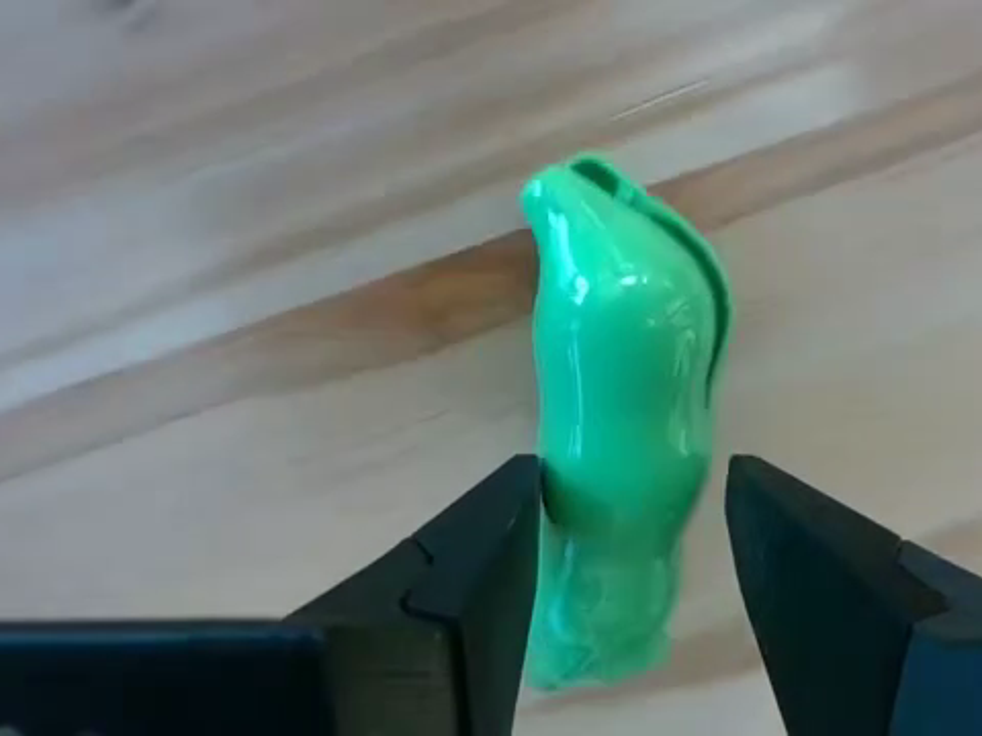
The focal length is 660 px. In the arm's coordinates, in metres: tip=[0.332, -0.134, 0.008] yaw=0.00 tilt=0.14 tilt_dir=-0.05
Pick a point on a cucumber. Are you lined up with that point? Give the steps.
Cucumber: pixel (622, 442)
Going straight down, the gripper lands at: (646, 490)
Error right in the image ≈ -0.006 m
Error up in the image ≈ 0.013 m
Image right, in the arm's axes = (cos(yaw), sin(yaw)) = (cos(0.00), sin(0.00)) = (1.000, 0.000)
Image up, in the arm's axes = (-sin(yaw), cos(yaw)) = (0.000, 1.000)
Move = error right * image right + error up * image up = -0.006 * (1.000, 0.000) + 0.013 * (0.000, 1.000) = (-0.006, 0.013) m
New position = tip + move = (0.332, -0.134) + (-0.006, 0.013) = (0.326, -0.121) m
Distance to move = sqrt((-0.006)^2 + 0.013^2) = 0.014 m
Lined up (within 0.02 m)? 0.014 < 0.02, so yes
